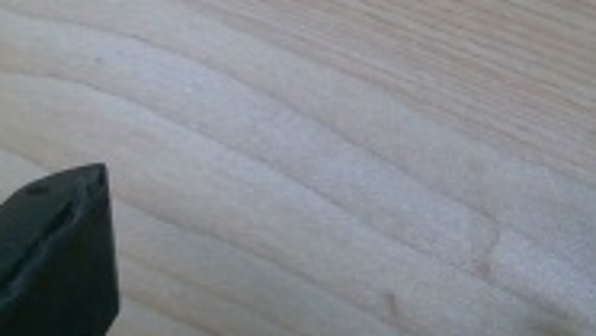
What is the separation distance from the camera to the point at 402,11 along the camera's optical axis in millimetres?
147

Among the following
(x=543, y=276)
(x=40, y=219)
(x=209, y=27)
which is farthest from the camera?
(x=209, y=27)

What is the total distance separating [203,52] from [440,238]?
61mm

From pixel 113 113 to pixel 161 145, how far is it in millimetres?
13

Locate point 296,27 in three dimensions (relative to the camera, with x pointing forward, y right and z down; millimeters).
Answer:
(146, 0, -30)

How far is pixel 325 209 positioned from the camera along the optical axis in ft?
0.416

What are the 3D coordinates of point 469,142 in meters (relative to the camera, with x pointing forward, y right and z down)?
(0.132, 0.033, -0.005)

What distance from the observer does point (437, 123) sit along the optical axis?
0.134 m

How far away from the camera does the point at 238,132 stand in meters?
0.135

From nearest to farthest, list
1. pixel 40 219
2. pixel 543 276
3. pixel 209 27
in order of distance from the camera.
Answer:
1. pixel 40 219
2. pixel 543 276
3. pixel 209 27

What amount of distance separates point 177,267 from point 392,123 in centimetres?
4.8

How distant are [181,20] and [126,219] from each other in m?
0.046

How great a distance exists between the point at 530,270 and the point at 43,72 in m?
0.102

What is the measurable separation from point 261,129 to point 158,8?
1.50 inches

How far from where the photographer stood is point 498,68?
139mm

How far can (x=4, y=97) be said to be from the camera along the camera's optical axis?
14.0cm

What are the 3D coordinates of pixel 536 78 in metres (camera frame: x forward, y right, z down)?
(0.138, 0.048, -0.018)

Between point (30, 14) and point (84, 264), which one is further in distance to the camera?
point (30, 14)

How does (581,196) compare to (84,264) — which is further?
(581,196)

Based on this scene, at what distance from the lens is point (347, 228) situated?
0.410 ft

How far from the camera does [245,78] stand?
140mm

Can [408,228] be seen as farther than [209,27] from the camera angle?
No

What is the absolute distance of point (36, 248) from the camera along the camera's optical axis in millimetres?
74
